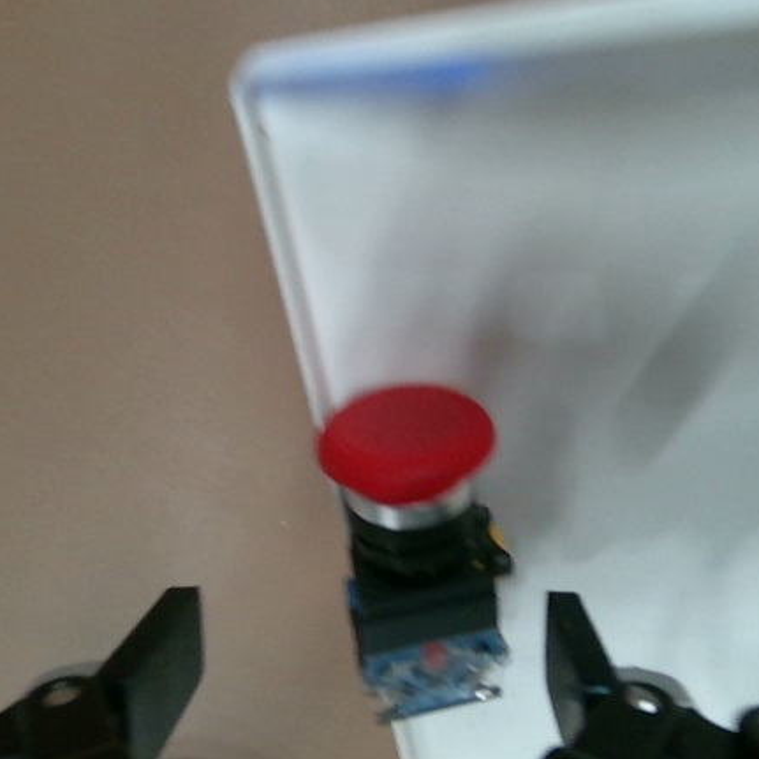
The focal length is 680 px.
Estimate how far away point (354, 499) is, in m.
0.246
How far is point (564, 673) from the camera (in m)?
0.128
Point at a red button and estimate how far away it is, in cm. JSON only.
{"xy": [402, 444], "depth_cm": 24.0}
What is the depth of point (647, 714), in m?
0.104
